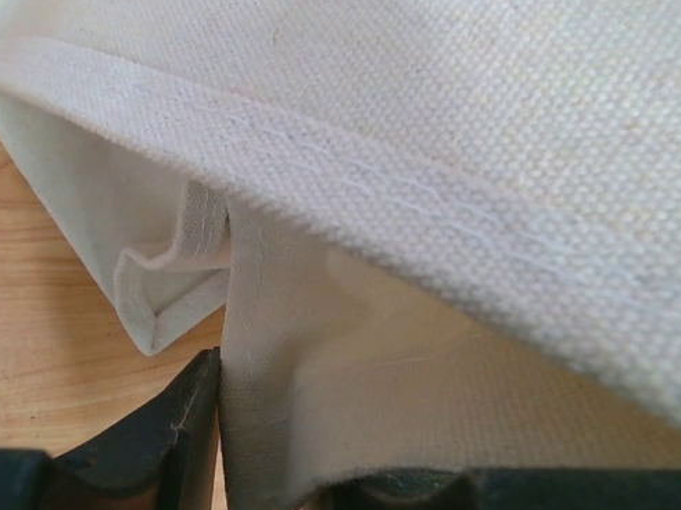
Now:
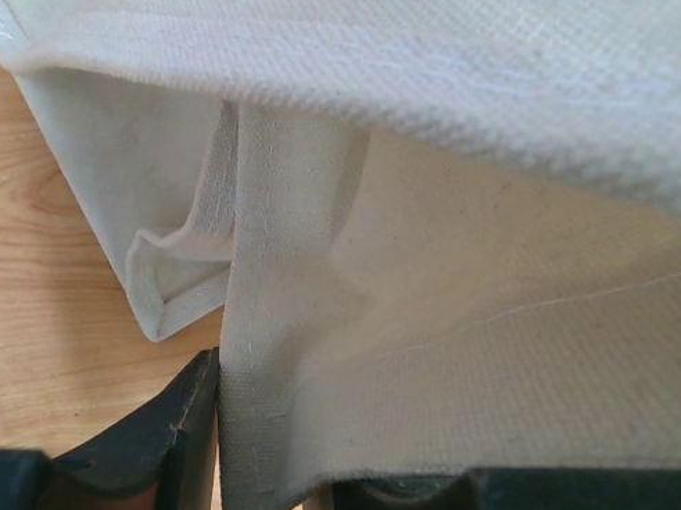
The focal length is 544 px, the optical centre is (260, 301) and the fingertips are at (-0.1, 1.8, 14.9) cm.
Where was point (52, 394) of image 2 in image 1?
[6, 396]
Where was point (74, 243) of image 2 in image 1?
[25, 238]
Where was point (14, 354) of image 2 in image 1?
out of view
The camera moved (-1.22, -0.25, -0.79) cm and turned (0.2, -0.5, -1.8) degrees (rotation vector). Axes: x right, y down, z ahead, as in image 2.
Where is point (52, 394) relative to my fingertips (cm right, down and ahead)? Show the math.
Same point in image 1: (6, 396)
Lens distortion: small
Without the rotation = (6, 396) rotated by (-0.2, 0.5, 1.8) degrees = (9, 390)
Shift in x = 9 - 52 = -43 px
Pixels from centre = 9 - 260 = -251 px
Depth = (focal length · move right - pixels from centre · move ahead) / shift = (544 · (-1.22) - (-251) · (-0.79)) / (-43) = (-663.68 - 198.29) / (-43) = -861.97 / (-43) = 20.0 cm
Right of the camera = (x - centre x) · depth / focal length = (52 - 260) · 20.0 / 544 = -7.6 cm
Down from the camera = (y - centre y) · depth / focal length = (394 - 301) · 20.0 / 544 = 3.4 cm
Offset = (right, down, depth) - fingertips = (-7.6, 3.4, 20.0) - (-0.1, 1.8, 14.9) = (-7.5, 1.6, 5.1) cm
Between the fingers? no
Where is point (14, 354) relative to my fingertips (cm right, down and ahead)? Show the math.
Same point in image 1: out of view, so can't triangulate
Depth ≈ 19.1 cm
Right of the camera = (x - centre x) · depth / focal length = (14 - 260) · 19.1 / 544 = -8.6 cm
Down from the camera = (y - centre y) · depth / focal length = (354 - 301) · 19.1 / 544 = 1.9 cm
Offset = (right, down, depth) - fingertips = (-8.6, 1.9, 19.1) - (-0.1, 1.8, 14.9) = (-8.5, 0.1, 4.2) cm
Between the fingers? no
